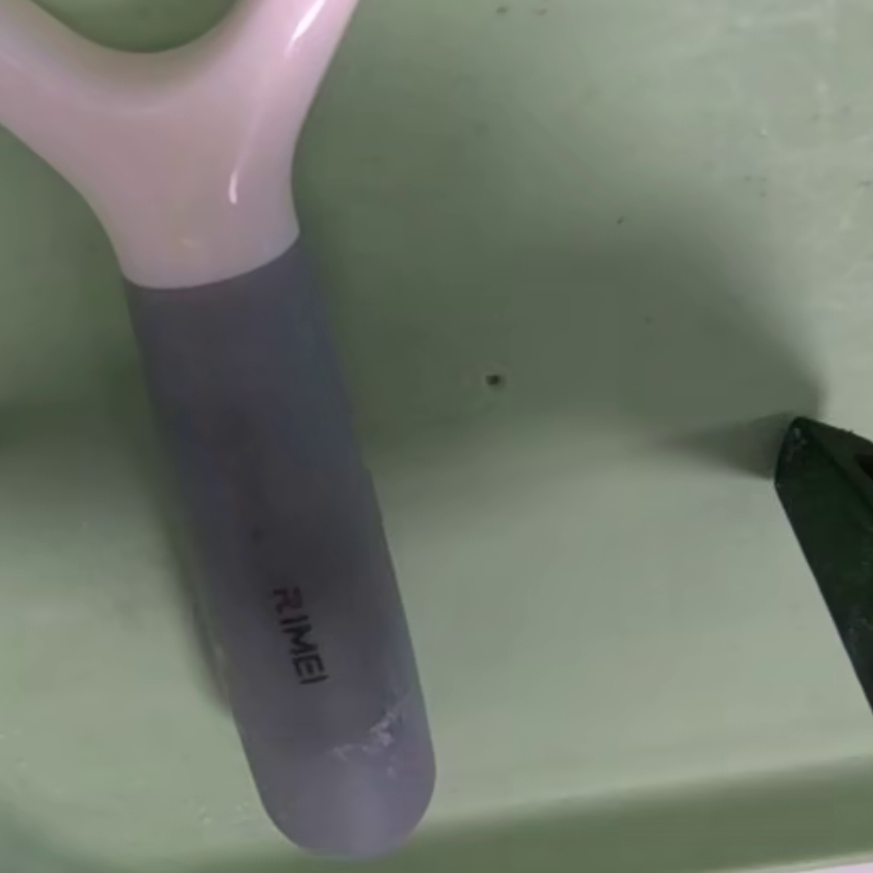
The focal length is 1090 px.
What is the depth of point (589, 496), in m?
0.130
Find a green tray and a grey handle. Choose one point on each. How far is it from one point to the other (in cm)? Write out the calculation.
Green tray: at (725, 122), depth ≈ 10.3 cm
Grey handle: at (290, 555), depth ≈ 11.0 cm
Difference in the image plane ≈ 5.9 cm
Depth difference = 11.0 − 10.3 = 0.7 cm
Straight-line distance = √(difference in the image plane² + depth difference²) = √(5.9² + 0.7²) = 5.9 cm
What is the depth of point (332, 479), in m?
0.109
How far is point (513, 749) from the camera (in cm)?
15.9
